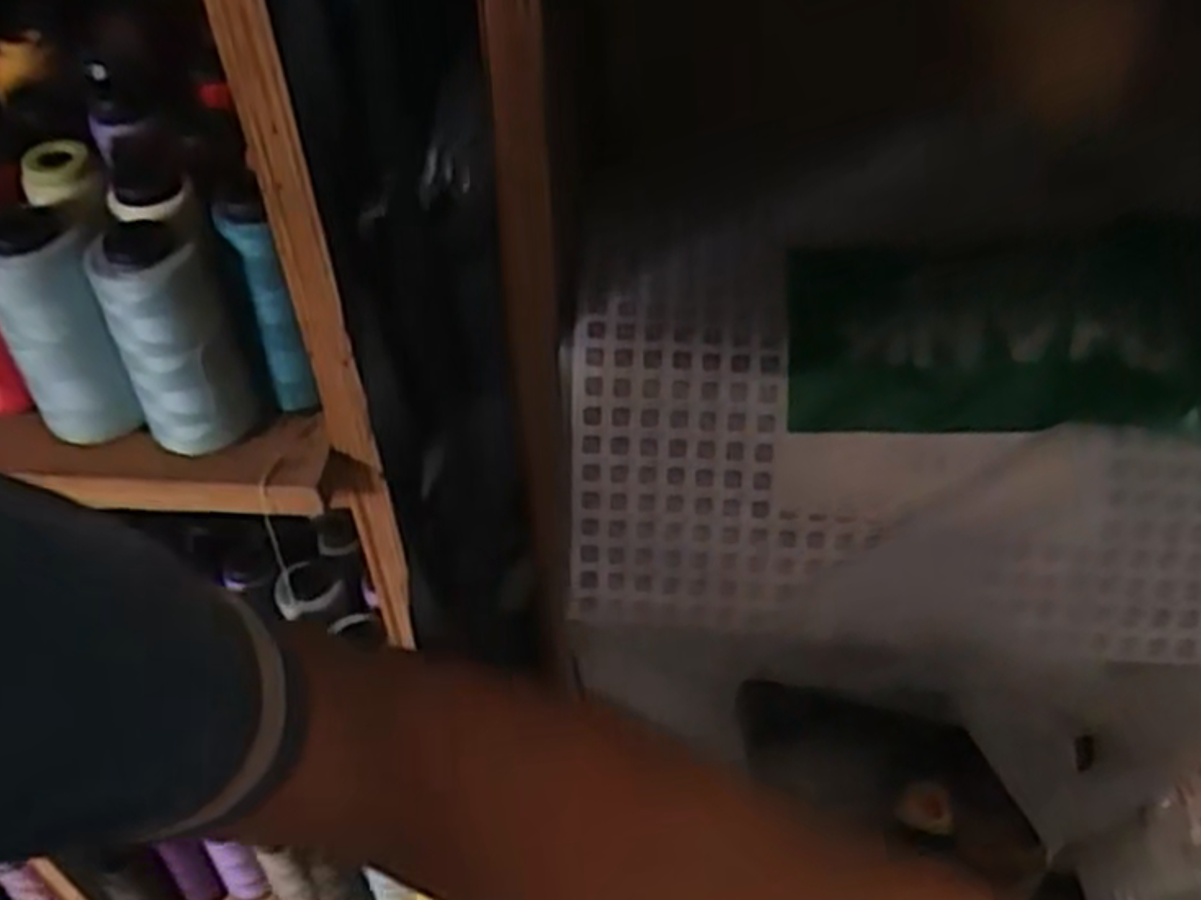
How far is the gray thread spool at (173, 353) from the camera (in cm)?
52.8
